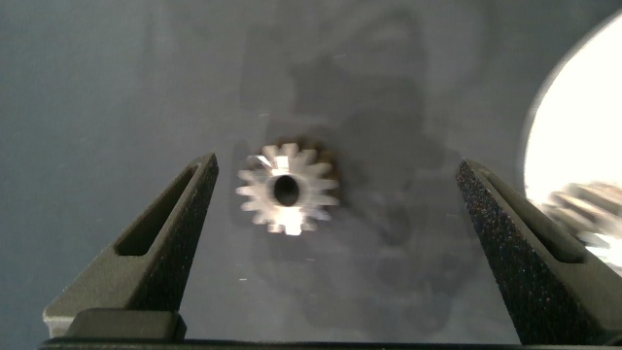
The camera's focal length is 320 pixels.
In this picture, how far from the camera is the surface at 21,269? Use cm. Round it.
20
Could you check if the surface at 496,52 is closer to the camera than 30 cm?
yes
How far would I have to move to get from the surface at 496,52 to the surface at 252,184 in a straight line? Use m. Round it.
0.12
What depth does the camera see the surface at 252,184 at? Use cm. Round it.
15
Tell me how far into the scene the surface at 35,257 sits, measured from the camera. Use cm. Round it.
20
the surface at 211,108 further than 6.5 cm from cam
yes
